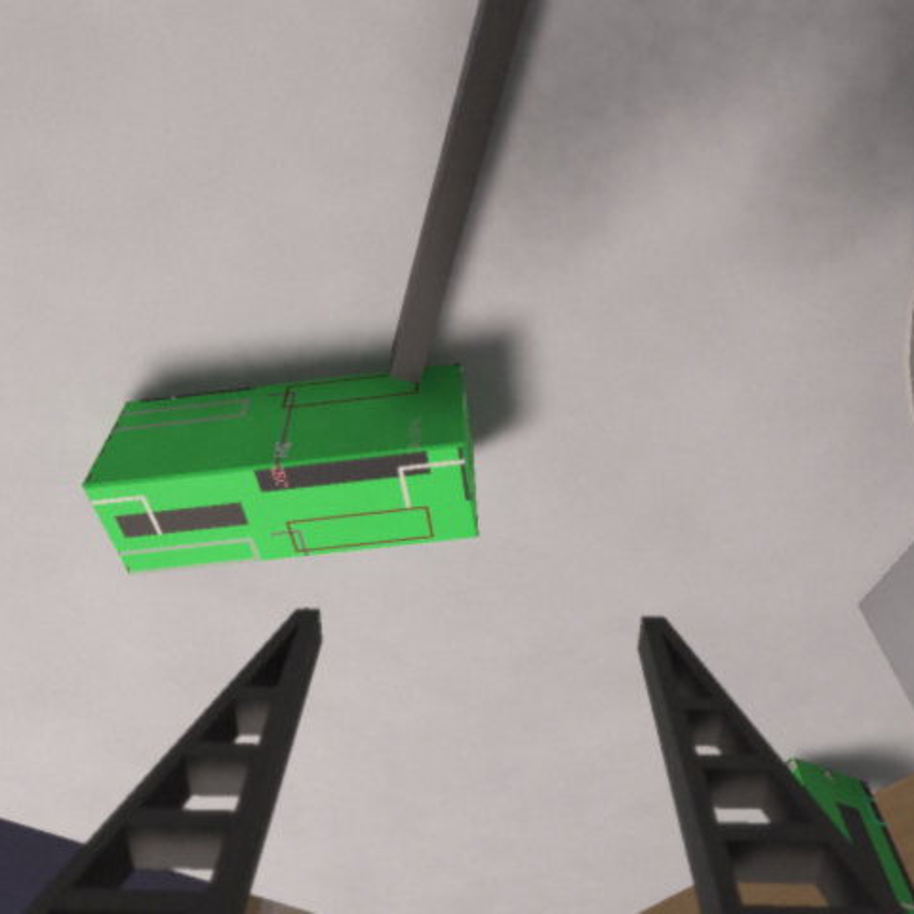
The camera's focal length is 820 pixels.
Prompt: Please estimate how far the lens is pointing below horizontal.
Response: Approx. 52 degrees

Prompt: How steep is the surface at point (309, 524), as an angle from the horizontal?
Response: Approx. 0 degrees

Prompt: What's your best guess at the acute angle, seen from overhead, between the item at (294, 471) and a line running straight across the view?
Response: Approx. 7 degrees

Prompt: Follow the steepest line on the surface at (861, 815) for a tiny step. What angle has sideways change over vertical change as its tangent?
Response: Approx. 0 degrees

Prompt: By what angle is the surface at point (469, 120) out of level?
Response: Approx. 0 degrees

